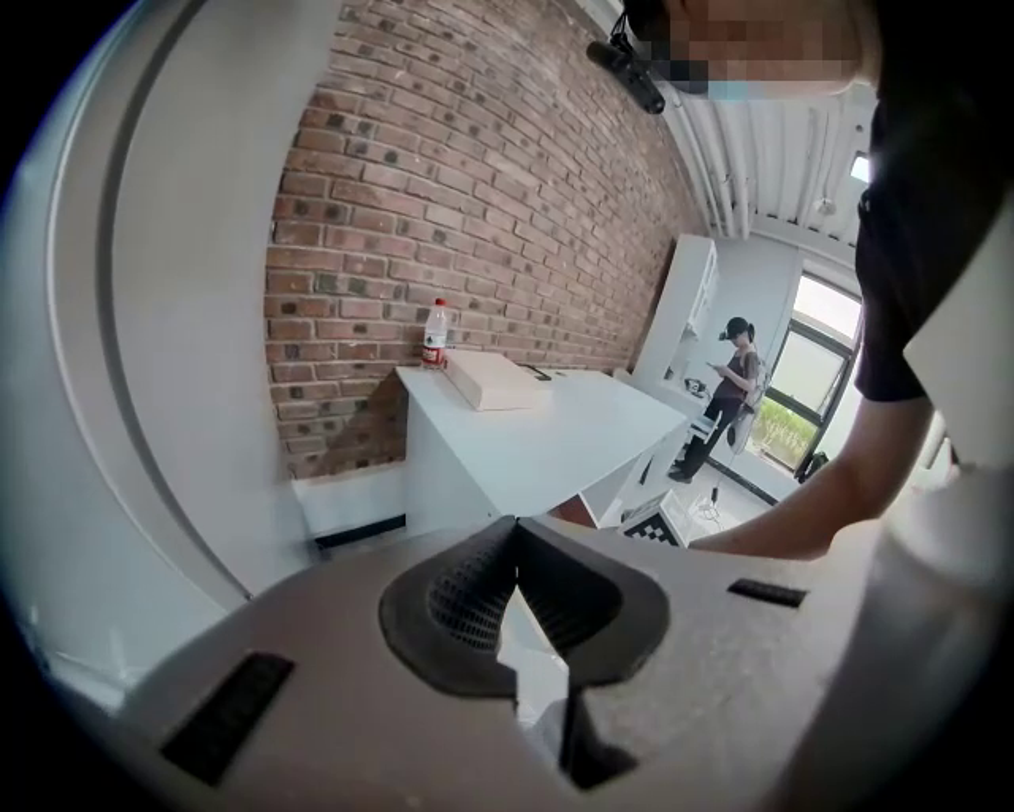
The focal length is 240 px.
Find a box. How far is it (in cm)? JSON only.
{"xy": [491, 381], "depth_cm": 63.1}
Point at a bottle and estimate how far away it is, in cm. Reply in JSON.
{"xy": [434, 343], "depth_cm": 68.3}
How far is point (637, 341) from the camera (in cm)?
181.7
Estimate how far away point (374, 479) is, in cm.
78.9
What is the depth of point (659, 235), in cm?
134.2
